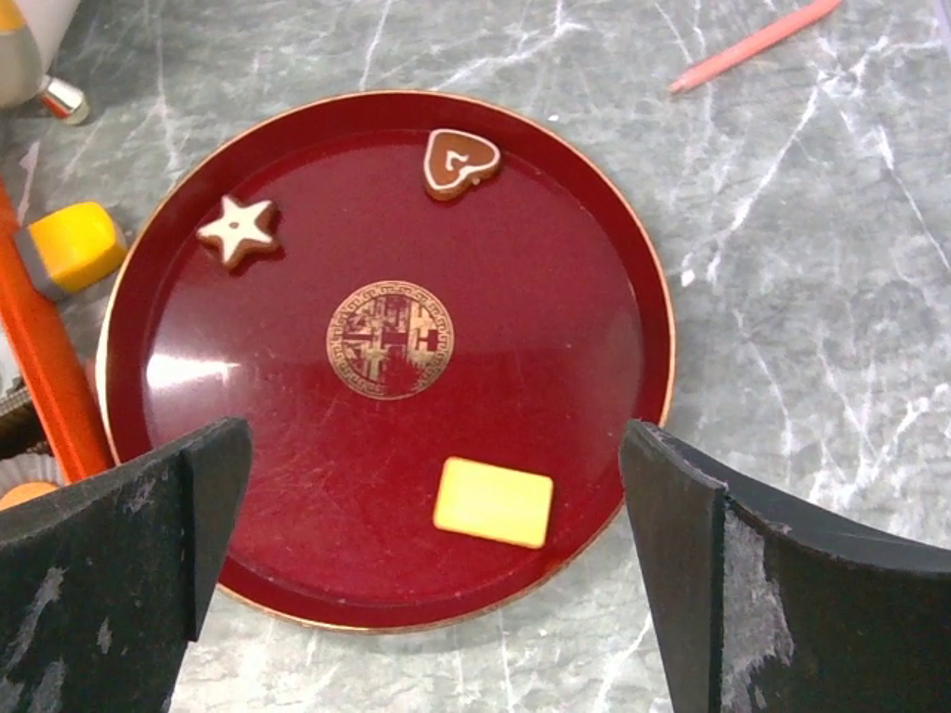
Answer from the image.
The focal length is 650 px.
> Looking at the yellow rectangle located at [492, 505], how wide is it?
1.4 inches
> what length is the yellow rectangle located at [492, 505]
2.2 inches
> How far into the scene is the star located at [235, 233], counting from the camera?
14.6 inches
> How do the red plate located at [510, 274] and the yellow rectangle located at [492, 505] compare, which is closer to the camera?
the yellow rectangle
